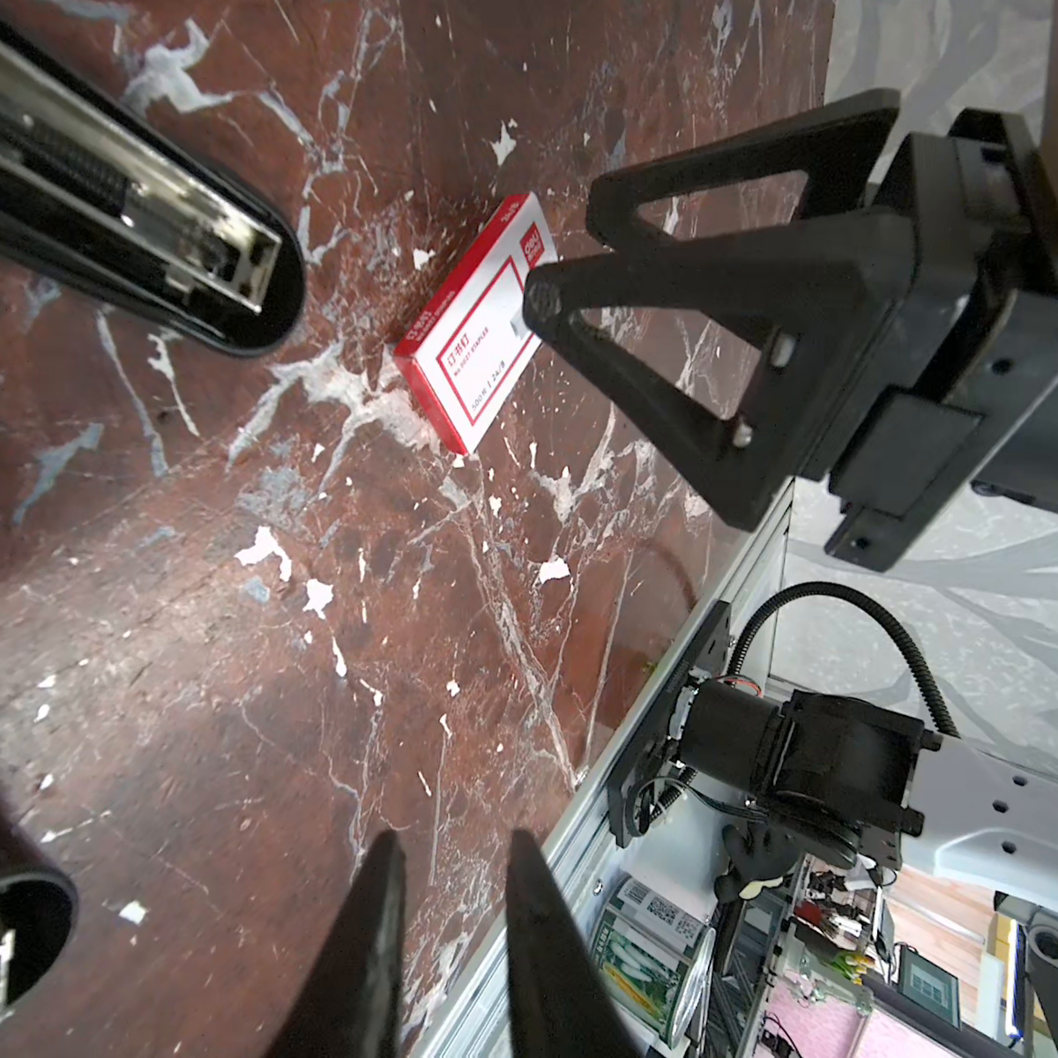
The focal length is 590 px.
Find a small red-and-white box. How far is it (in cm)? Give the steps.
Location: (467, 346)
Edges: (425, 414), (546, 225)
Size in the image = sqrt((546 - 425)^2 + (414 - 225)^2) = 224 px
Actual size ≈ 7.3 cm
Depth = focal length * actual size / size in the image = 590 * 7.3 / 224 = 19.2 cm
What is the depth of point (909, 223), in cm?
11.0
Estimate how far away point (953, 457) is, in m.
0.114
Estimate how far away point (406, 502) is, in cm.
18.7
